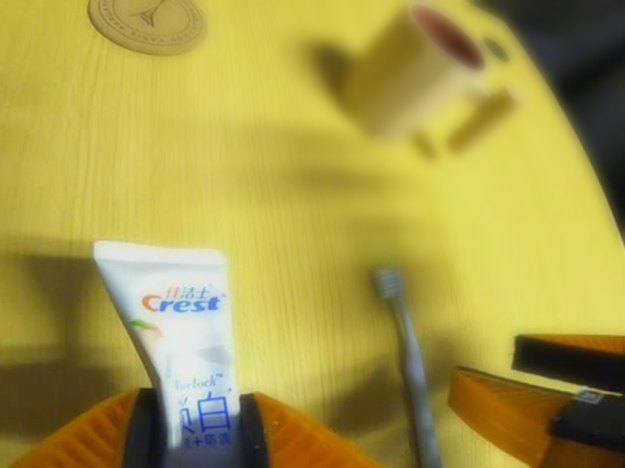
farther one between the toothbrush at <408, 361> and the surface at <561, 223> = The surface at <561, 223>
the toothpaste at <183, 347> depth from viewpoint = 12.6 cm
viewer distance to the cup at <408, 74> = 30.0 cm
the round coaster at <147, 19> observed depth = 28.6 cm
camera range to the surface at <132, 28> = 27.5 cm
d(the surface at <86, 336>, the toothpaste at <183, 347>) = 9.3 cm
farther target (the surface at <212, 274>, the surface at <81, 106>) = The surface at <81, 106>
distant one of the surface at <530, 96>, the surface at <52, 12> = The surface at <530, 96>
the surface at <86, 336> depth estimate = 19.0 cm
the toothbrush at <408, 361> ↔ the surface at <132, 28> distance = 31.3 cm
